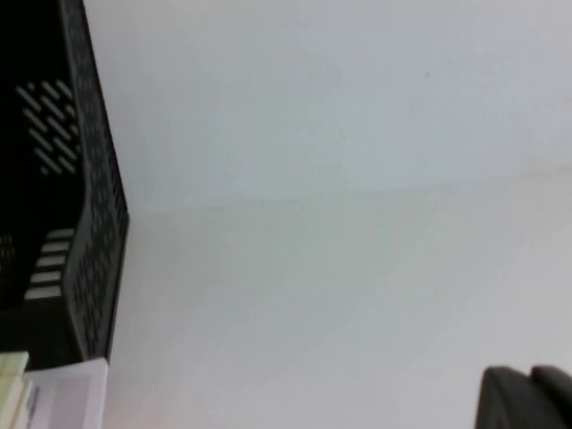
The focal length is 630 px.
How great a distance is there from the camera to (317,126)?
1.948 feet

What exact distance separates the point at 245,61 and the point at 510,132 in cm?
26.6

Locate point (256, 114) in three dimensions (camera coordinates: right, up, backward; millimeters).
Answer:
(-27, 91, -581)

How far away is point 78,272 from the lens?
0.389 m

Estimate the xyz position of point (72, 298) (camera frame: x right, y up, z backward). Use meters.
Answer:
(-0.125, -0.049, -0.368)

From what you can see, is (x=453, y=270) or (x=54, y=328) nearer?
(x=54, y=328)

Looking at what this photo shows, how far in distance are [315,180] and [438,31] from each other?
17.2cm

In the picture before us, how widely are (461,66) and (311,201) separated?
18.3cm

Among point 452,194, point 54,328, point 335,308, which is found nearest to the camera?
point 54,328

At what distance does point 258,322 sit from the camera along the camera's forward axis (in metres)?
0.466

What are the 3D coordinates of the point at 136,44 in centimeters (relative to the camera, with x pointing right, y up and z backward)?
(-12.5, 14.2, -53.9)

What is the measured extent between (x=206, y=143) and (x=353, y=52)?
15.5 centimetres

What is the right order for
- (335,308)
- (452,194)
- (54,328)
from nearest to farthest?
(54,328), (335,308), (452,194)

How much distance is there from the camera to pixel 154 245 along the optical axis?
0.561 m

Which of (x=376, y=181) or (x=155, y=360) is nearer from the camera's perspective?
(x=155, y=360)

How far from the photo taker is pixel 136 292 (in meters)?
0.503

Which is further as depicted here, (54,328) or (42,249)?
(42,249)

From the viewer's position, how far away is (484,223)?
22.62 inches

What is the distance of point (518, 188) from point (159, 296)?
14.23 inches

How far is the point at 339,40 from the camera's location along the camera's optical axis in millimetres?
559

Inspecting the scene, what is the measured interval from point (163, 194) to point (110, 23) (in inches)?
6.27

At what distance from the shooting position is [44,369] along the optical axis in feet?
1.196

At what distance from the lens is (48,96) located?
1.760 feet
